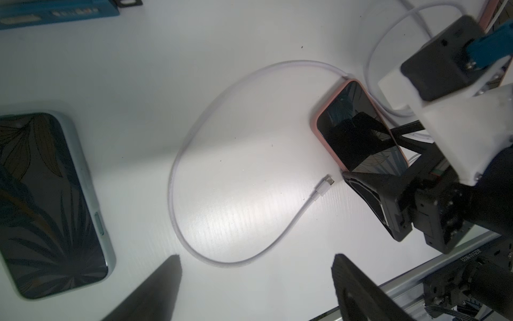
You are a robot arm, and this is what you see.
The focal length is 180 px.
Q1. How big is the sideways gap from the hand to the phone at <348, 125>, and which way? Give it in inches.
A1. right 4.2 in

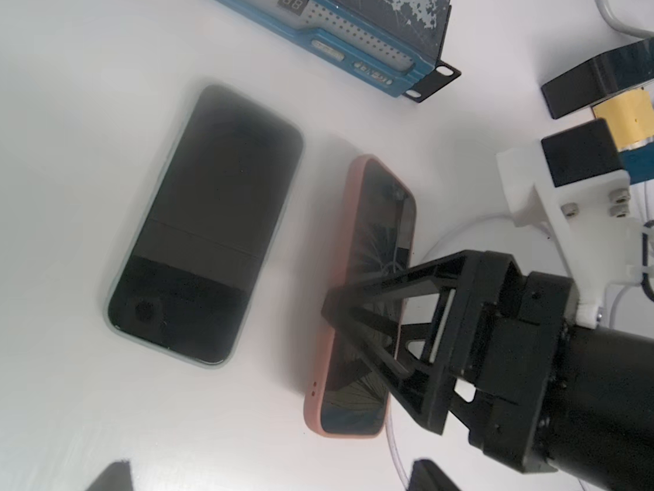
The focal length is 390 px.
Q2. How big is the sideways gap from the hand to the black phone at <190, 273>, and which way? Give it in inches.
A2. left 1.7 in

